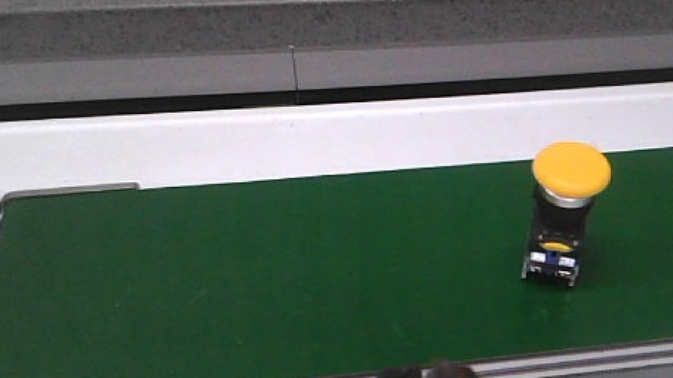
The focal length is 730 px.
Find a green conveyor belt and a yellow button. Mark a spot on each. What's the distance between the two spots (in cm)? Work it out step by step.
Green conveyor belt: at (123, 295), depth ≈ 38.4 cm
Yellow button: at (572, 169), depth ≈ 34.6 cm
Offset in the image plane ≈ 23.7 cm
Depth offset = 38.4 - 34.6 = 3.8 cm
Straight-line distance = sqrt(offset in the image plane^2 + depth offset^2) = sqrt(23.7^2 + 3.8^2) = 24.0 cm
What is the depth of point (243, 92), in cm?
60.3
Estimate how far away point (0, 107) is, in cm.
57.9
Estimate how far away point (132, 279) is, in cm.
39.1
